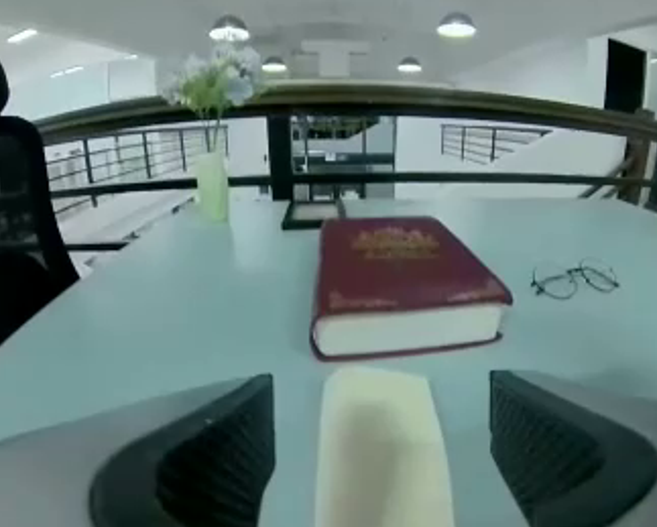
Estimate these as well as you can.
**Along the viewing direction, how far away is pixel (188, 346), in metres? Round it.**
0.25

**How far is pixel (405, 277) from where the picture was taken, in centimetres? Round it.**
25

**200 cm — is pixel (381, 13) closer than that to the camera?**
No.

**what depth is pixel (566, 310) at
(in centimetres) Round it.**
26

